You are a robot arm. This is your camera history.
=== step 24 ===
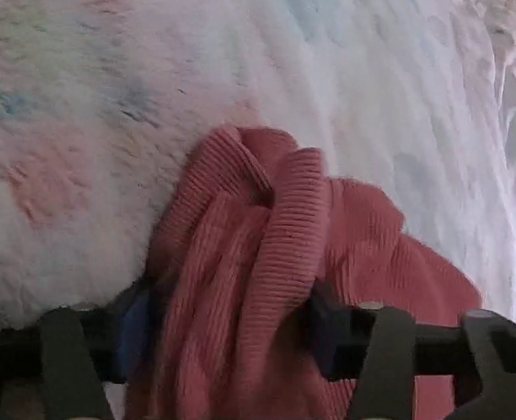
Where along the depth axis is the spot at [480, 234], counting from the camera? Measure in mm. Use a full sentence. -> The photo places the spot at [480, 234] at a depth of 592 mm.
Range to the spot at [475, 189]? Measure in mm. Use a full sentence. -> The depth of the spot at [475, 189] is 632 mm.
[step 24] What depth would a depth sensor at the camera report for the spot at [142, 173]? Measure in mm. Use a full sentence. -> Judging by eye, the spot at [142, 173] is 151 mm from the camera.
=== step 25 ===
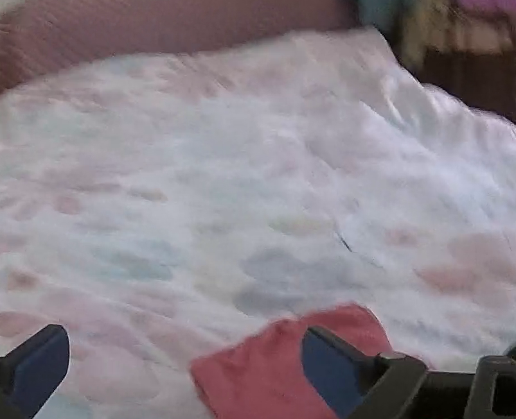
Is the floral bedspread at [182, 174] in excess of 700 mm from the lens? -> yes
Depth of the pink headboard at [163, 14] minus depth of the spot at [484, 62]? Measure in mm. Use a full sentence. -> The pink headboard at [163, 14] is farther from the camera than the spot at [484, 62] by 307 mm.
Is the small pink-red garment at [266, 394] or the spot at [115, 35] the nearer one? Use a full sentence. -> Of the small pink-red garment at [266, 394] and the spot at [115, 35], nearest the camera position is the small pink-red garment at [266, 394].
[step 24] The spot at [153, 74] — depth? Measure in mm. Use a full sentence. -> The spot at [153, 74] is at a depth of 162 mm.
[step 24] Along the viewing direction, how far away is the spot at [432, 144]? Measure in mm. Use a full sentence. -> The range from the camera to the spot at [432, 144] is 481 mm.
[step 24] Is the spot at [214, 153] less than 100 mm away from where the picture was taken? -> no
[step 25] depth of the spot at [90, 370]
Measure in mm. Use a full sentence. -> The spot at [90, 370] has a depth from the camera of 498 mm.
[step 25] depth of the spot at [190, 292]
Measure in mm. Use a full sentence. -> Measured from the camera, the spot at [190, 292] is 665 mm away.
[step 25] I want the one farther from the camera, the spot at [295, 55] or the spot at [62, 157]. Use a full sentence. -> Between the spot at [295, 55] and the spot at [62, 157], the greater distance from the camera belongs to the spot at [295, 55].
